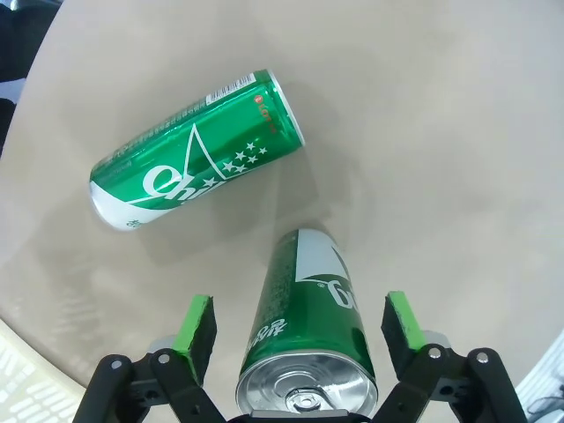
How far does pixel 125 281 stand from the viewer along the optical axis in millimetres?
239

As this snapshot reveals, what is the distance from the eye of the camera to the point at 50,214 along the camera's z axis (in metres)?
0.229

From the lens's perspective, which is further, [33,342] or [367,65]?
[33,342]

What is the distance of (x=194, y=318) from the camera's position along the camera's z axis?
11.7cm

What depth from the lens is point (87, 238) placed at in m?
0.232

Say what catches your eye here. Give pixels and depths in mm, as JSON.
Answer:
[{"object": "upright can", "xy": [305, 352], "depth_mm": 96}]

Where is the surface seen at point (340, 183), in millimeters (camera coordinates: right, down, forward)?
(40, -22, 210)

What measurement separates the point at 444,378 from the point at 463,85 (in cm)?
19.6

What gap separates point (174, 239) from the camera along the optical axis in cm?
22.7

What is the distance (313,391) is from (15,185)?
0.992ft

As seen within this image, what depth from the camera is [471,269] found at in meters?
0.220

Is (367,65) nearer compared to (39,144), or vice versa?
(367,65)

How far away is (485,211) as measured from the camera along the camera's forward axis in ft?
0.686

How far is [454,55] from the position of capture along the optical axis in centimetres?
18.3

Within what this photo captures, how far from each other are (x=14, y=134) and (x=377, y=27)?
315 millimetres

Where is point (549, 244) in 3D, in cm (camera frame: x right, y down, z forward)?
(24.0, 2.5, 21.3)

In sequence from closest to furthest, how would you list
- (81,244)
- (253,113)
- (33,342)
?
(253,113)
(81,244)
(33,342)

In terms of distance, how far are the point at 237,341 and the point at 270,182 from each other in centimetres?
13.1
